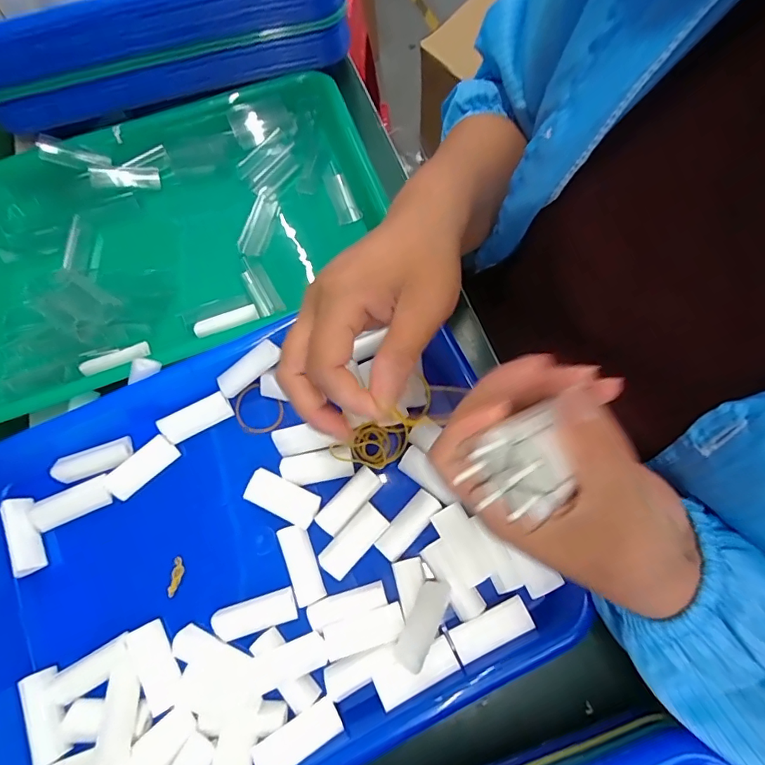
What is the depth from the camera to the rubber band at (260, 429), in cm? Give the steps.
Edge pixels: (257, 383), (257, 434)
Actual span across the line of sight ≈ 3.5 cm
Span in pixels = 434 - 383 = 51 px
Focal length ≈ 470 px
Distance = focal length · actual span / span in pixels = 470 · 3.5 / 51 = 32.3 cm
